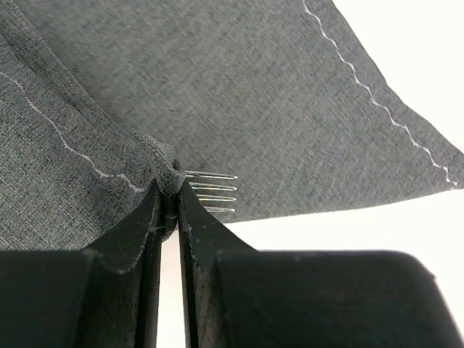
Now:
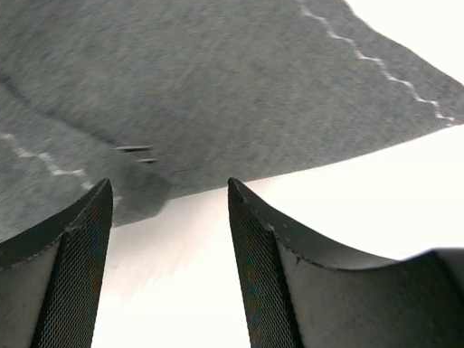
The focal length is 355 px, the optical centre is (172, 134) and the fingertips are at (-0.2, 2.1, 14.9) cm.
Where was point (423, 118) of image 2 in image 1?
[435, 180]
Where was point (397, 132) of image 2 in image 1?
[415, 189]
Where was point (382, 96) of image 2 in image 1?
[407, 157]
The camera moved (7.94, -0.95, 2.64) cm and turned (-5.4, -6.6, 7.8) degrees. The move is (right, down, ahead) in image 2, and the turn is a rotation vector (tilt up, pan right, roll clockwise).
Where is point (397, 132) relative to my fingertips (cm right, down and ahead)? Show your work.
Same point in image 1: (415, 189)
Lens distortion: small
With the camera's turn undone = (415, 189) rotated by (5.4, 6.6, -7.8) degrees = (482, 120)
Disparity in x = 482 - 397 = 85 px
Pixels from centre = 482 - 172 = 310 px
Depth = (focal length * move right - pixels from centre * move ahead) / disparity = (355 * 7.94 - 310 * 2.64) / 85 = (2818.7 - 818.4) / 85 = 2000.3 / 85 = 23.5 cm
Right of the camera ≈ 15.1 cm
Down from the camera ≈ -0.2 cm
From the fingertips = (right, down, depth) - fingertips = (15.1, -0.2, 23.5) - (-0.2, 2.1, 14.9) = (15.3, -2.3, 8.6) cm
Between the fingers? no
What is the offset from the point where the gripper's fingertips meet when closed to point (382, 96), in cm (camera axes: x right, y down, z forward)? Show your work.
Same point in image 1: (407, 157)
Lens distortion: small
With the camera's turn undone = (407, 157) rotated by (5.4, 6.6, -7.8) degrees = (470, 86)
Disparity in x = 470 - 382 = 88 px
Pixels from centre = 470 - 172 = 298 px
Depth = (focal length * move right - pixels from centre * move ahead) / disparity = (355 * 7.94 - 298 * 2.64) / 88 = (2818.7 - 786.72) / 88 = 2031.98 / 88 = 23.1 cm
Right of the camera = (x - centre x) * depth / focal length = (382 - 172) * 23.1 / 355 = 13.7 cm
Down from the camera = (y - centre y) * depth / focal length = (96 - 134) * 23.1 / 355 = -2.5 cm
From the fingertips = (right, down, depth) - fingertips = (13.7, -2.5, 23.1) - (-0.2, 2.1, 14.9) = (13.9, -4.6, 8.2) cm
Between the fingers? no
